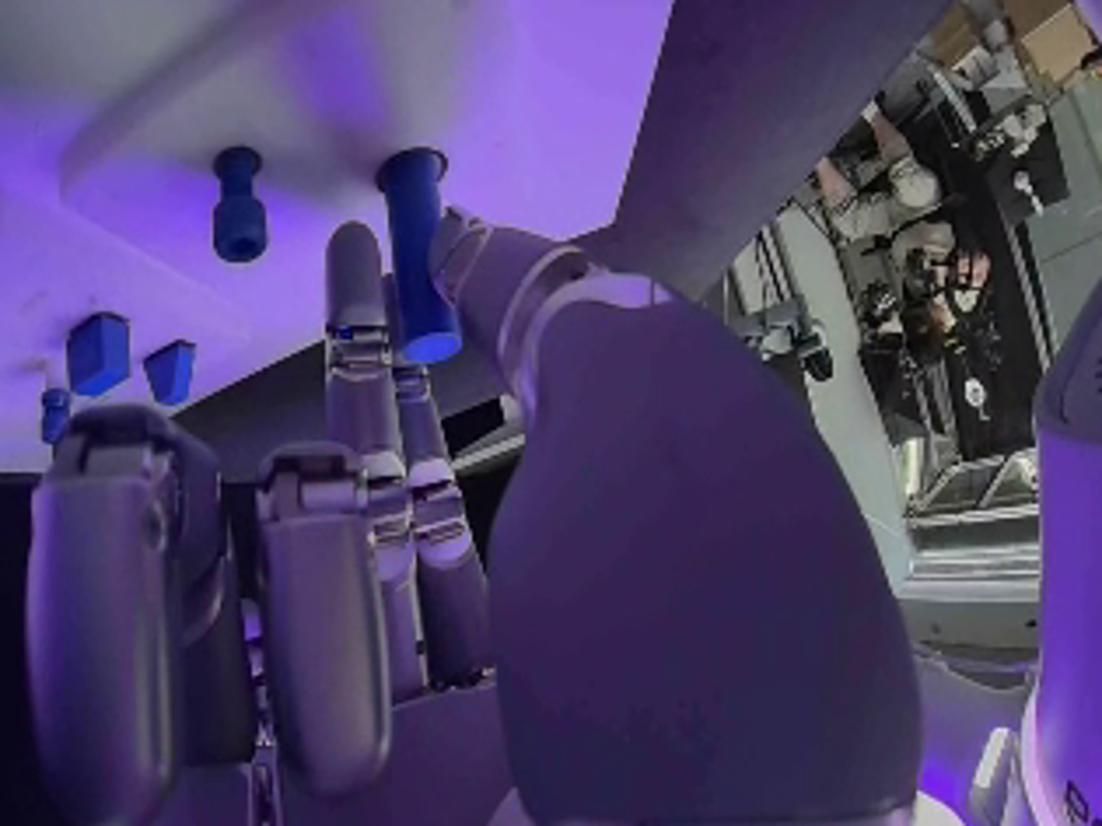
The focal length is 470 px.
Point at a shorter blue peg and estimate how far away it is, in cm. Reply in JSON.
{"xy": [239, 201], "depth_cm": 9.2}
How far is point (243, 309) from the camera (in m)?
0.16
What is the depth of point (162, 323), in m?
0.14
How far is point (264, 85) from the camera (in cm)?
8.2
